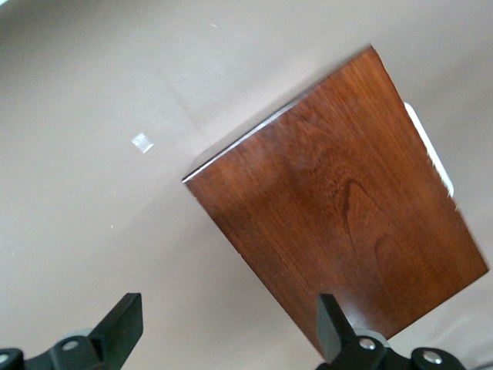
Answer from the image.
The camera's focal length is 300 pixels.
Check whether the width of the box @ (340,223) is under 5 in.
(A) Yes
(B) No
B

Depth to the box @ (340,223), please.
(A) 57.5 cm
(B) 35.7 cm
B

